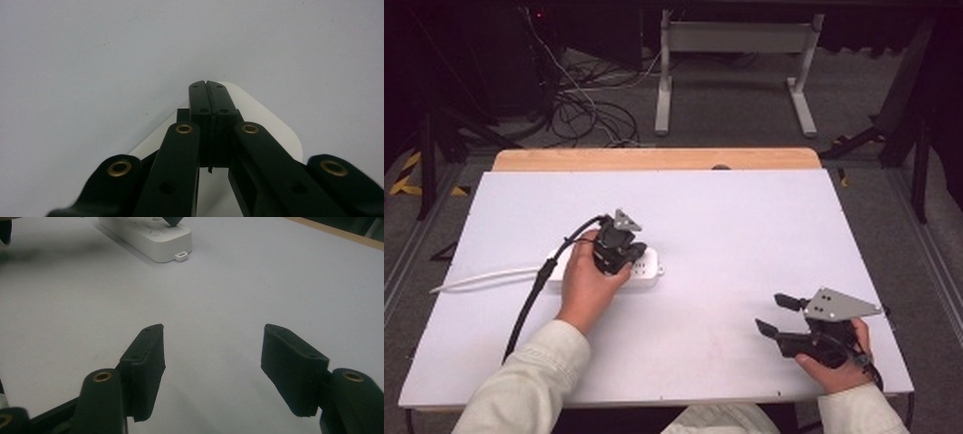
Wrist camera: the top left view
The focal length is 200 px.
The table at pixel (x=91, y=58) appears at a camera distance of 16.8 cm.
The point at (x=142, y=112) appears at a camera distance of 14.7 cm.
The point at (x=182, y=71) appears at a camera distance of 16.1 cm.
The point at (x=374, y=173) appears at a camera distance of 12.8 cm.
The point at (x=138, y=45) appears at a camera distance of 17.3 cm.
